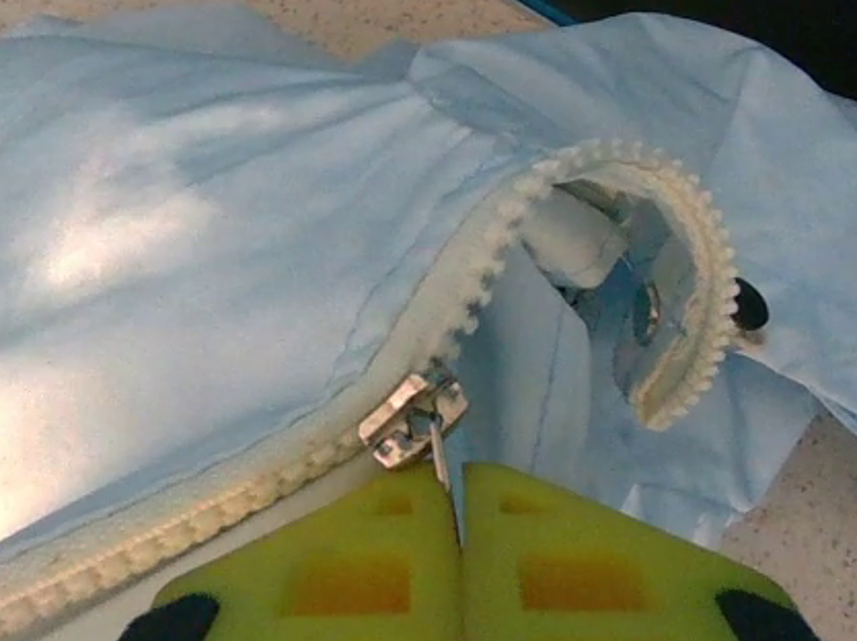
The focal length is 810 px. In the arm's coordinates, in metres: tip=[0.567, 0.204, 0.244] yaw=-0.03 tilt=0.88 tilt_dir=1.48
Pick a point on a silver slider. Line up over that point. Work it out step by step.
Silver slider: at (405, 424)
Where the gripper would land: (421, 545)
Error right in the image ~ -0.006 m
Error up in the image ~ 0.009 m
Image right, in the arm's axes = (cos(yaw), sin(yaw)) = (cos(-0.03), sin(-0.03)) = (1.000, -0.030)
Image up, in the arm's axes = (-sin(yaw), cos(yaw)) = (0.030, 1.000)
Move = error right * image right + error up * image up = -0.006 * (1.000, -0.030) + 0.009 * (0.030, 1.000) = (-0.006, 0.009) m
New position = tip + move = (0.567, 0.204) + (-0.006, 0.009) = (0.561, 0.213) m
Distance to move = sqrt((-0.006)**2 + 0.009**2) = 0.011 m
Lined up already (within 0.02 m)? 0.011 < 0.02, so yes
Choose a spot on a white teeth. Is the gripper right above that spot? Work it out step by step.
White teeth: at (204, 516)
Where the gripper would land: (421, 545)
Error right in the image ~ -0.029 m
Error up in the image ~ -0.001 m
Image right, in the arm's axes = (cos(yaw), sin(yaw)) = (cos(-0.03), sin(-0.03)) = (1.000, -0.030)
Image up, in the arm's axes = (-sin(yaw), cos(yaw)) = (0.030, 1.000)
Move = error right * image right + error up * image up = -0.029 * (1.000, -0.030) + (-0.001) * (0.030, 1.000) = (-0.029, 0.000) m
New position = tip + move = (0.567, 0.204) + (-0.029, 0.000) = (0.538, 0.204) m
Distance to move = sqrt((-0.029)**2 + 0.000**2) = 0.029 m
Lined up (within 0.02 m)? 0.029 >= 0.02, so no
